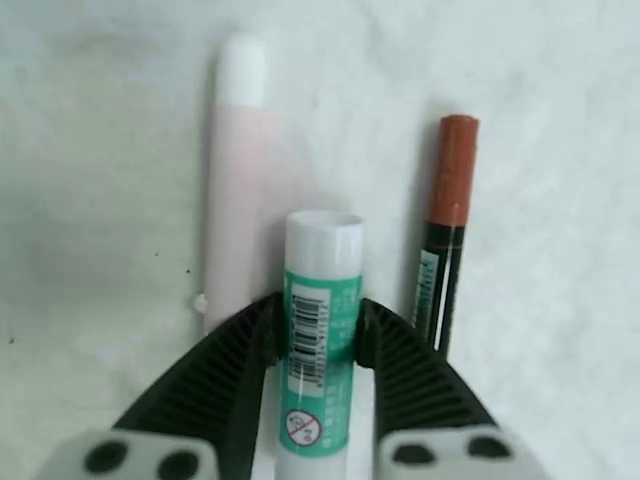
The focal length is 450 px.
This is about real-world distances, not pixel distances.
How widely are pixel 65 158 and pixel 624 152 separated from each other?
134 mm

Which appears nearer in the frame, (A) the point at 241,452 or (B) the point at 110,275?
(A) the point at 241,452

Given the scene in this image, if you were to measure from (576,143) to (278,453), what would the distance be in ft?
0.372

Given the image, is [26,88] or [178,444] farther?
[26,88]

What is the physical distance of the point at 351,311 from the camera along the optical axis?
11.4 centimetres

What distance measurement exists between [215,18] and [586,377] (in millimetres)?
135

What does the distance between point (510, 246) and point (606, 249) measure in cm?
2.5

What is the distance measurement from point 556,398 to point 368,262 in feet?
0.231

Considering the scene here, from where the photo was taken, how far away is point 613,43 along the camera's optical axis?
0.332 feet

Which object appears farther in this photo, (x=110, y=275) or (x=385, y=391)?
(x=110, y=275)

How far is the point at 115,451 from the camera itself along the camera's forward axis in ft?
0.244

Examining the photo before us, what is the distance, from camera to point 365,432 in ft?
0.457

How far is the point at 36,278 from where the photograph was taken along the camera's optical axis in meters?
0.117

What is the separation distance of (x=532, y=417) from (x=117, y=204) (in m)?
0.130

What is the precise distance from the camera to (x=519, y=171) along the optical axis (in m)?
0.110

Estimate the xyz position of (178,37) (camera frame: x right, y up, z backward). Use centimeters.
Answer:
(-3.3, 4.5, -9.9)

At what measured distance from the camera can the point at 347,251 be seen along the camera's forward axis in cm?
10.8

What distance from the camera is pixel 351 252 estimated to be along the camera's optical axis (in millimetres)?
109

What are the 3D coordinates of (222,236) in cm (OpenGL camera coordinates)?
(-2.7, 0.1, -11.4)

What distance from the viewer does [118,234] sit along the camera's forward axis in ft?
0.374

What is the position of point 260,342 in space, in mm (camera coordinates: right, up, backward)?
(-17, -24, -107)
